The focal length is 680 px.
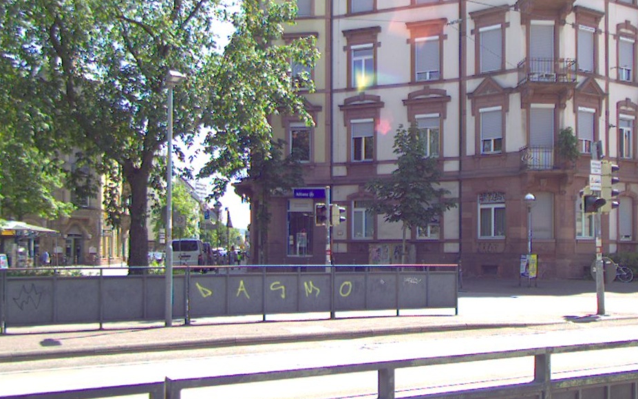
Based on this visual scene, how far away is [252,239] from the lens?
35953 millimetres

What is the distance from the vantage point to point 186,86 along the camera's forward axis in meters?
18.9

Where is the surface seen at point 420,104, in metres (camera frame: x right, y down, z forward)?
(4.89, -4.36, 32.67)

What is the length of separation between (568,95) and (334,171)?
1161 cm

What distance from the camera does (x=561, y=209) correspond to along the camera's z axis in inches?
1172

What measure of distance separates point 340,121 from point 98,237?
4090 cm

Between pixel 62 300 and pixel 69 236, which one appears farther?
pixel 69 236

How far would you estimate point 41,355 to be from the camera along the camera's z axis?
29.0ft

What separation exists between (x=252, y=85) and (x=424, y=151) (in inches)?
502

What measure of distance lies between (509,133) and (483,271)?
606 cm

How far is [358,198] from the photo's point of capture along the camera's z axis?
34433mm

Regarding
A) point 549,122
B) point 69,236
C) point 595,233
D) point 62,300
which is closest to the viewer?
point 62,300

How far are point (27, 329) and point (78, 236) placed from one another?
58.7 meters

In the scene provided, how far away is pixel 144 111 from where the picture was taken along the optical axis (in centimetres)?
1769

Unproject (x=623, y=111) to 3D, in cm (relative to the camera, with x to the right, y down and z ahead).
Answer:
(1470, -403, 3236)

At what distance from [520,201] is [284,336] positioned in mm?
21652

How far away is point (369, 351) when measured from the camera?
9.16 meters

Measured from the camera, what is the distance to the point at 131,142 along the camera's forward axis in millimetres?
23593

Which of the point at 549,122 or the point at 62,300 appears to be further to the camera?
the point at 549,122

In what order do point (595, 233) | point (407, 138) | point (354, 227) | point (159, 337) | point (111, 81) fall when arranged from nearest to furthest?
point (159, 337) < point (595, 233) < point (111, 81) < point (407, 138) < point (354, 227)

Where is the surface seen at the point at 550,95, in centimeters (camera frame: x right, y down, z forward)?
(1034, -444, 3009)

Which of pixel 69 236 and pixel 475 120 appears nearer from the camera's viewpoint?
pixel 475 120

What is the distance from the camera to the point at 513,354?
888cm
